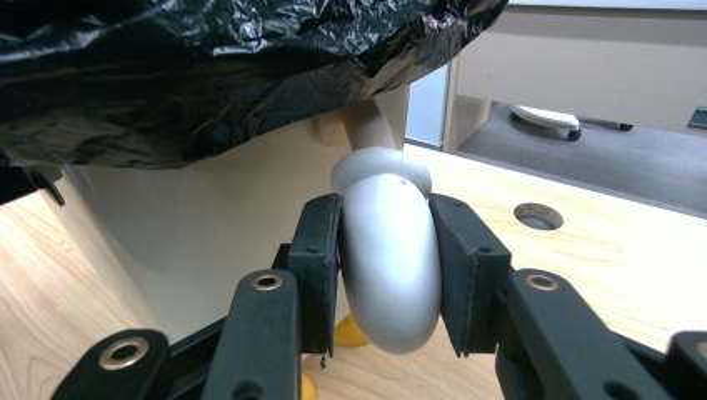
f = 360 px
Operator: How far from the camera would you say point (682,35) is? In inches, please.
Robot: 40.5 inches
Operator: Give the depth of point (386,299) relative to the camera. In inches, please.
Robot: 3.2 inches
Operator: Please compare point (686,222) and point (619,42) and say which is nearer to the camera.
Robot: Point (686,222)
Operator: Guess how far point (77,282) is from the lens. In inches, please.
Robot: 13.3 inches
Operator: I'm trying to figure out if point (295,294) or point (274,144) is closer to the camera. Which?
Robot: Point (295,294)
Operator: How far apart are point (77,282) and point (386,299) in real space, point to point? In inches, please.
Robot: 14.7 inches
